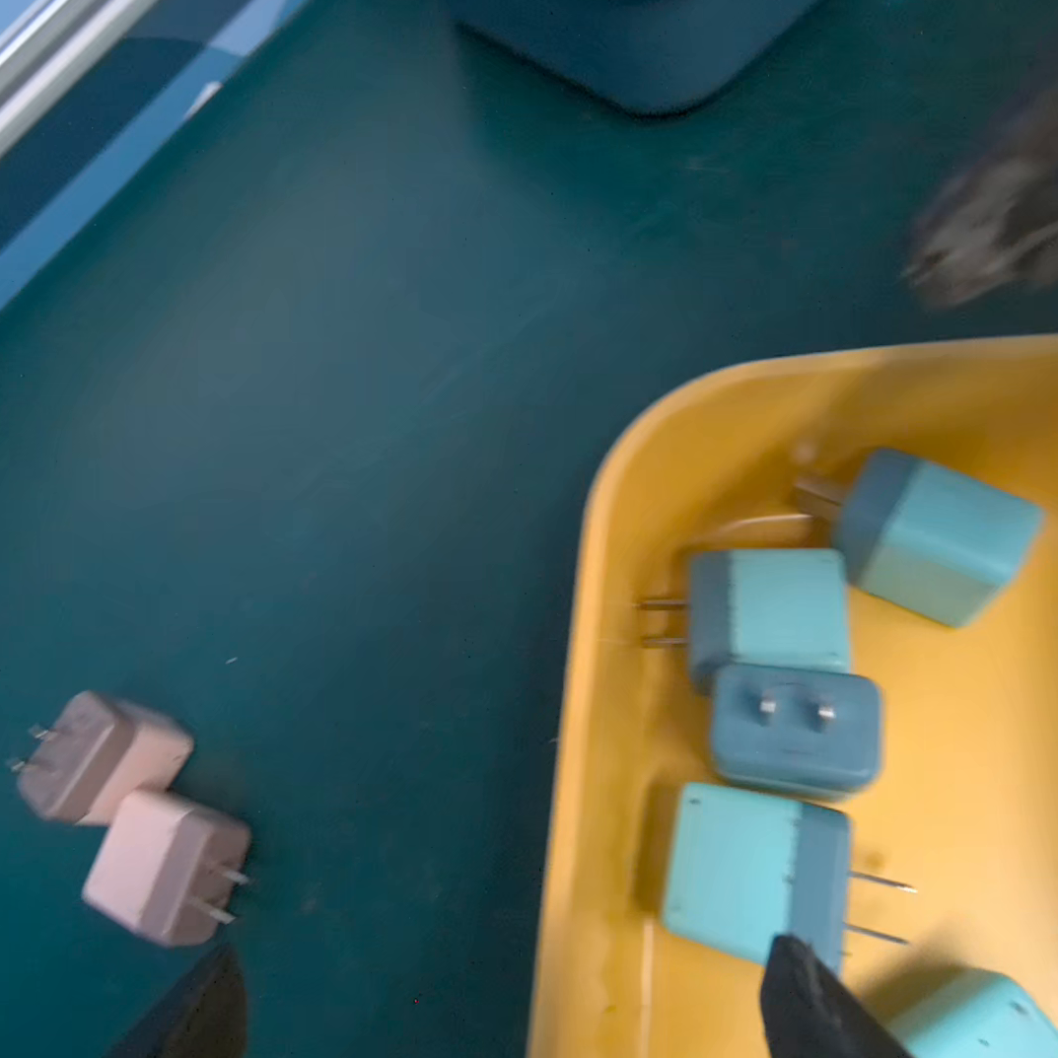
Operator: Do you know how wide the light-blue plug @ (938, 533) is (centimetres)?
Robot: 4.1 centimetres
Operator: In terms of depth, which comes first from the camera: the blue storage box @ (655, 36) or the light-blue plug @ (938, 533)?
Robot: The light-blue plug
